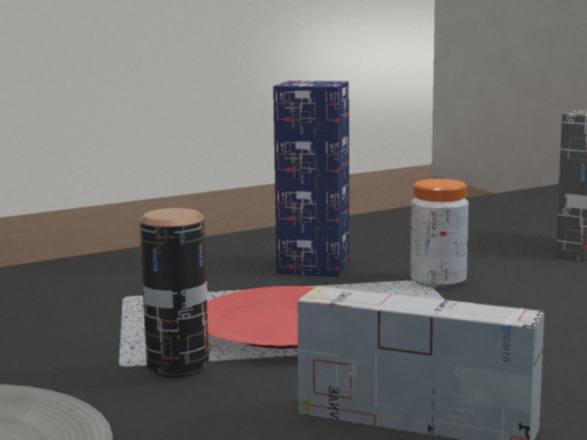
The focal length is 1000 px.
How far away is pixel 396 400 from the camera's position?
0.719 m

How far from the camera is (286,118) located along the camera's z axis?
1.089m

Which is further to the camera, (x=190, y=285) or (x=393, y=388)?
(x=190, y=285)

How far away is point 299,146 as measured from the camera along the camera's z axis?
3.586 feet

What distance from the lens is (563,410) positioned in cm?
75.3

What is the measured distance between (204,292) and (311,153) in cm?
31.0

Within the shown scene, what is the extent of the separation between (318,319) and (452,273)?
1.184ft

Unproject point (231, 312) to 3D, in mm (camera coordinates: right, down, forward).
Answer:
(-60, 90, 967)

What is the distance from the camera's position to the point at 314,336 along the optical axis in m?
0.735

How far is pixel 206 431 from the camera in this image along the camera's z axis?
28.63 inches

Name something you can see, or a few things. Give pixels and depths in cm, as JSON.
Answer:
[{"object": "box", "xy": [420, 364], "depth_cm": 70.6}, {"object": "can", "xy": [175, 292], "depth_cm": 80.7}]

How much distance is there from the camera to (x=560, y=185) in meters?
1.164

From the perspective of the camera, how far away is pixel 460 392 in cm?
69.8

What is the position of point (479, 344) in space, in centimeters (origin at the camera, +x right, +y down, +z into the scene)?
(12.8, 8.6, 68.5)

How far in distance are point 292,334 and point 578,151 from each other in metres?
0.439

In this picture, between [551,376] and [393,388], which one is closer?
[393,388]

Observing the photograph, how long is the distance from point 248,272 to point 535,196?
586mm
